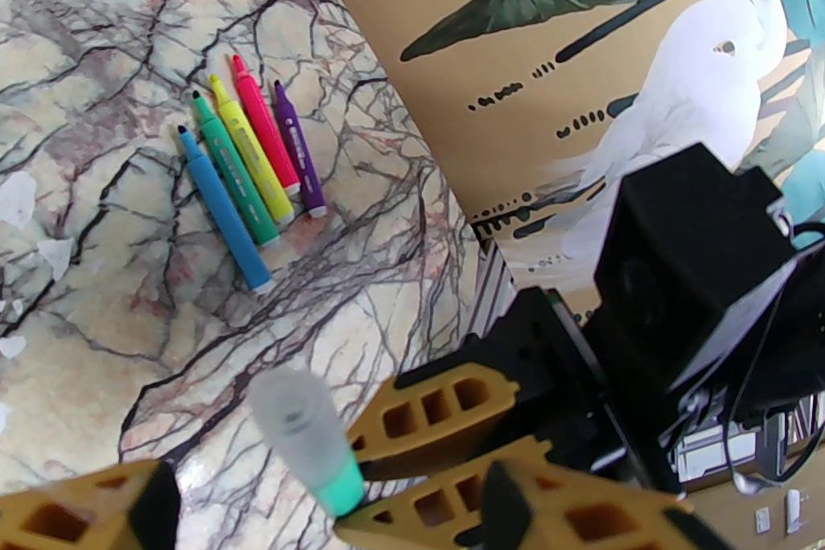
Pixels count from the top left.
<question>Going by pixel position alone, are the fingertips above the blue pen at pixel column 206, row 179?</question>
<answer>No.</answer>
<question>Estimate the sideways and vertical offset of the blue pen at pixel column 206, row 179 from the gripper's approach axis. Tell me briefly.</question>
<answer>Shift 2.6 in left and 1.9 in down.</answer>
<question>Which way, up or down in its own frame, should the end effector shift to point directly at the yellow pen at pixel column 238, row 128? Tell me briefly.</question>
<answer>You'd move down.</answer>
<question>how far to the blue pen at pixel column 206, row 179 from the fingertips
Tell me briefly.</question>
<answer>10.6 in in a straight line.</answer>
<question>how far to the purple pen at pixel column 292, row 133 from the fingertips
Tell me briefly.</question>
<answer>14.3 in in a straight line.</answer>
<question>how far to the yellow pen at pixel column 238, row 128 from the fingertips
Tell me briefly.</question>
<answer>12.5 in in a straight line.</answer>
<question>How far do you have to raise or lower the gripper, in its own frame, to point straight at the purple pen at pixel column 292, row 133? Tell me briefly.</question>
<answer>It's 2.0 in down.</answer>
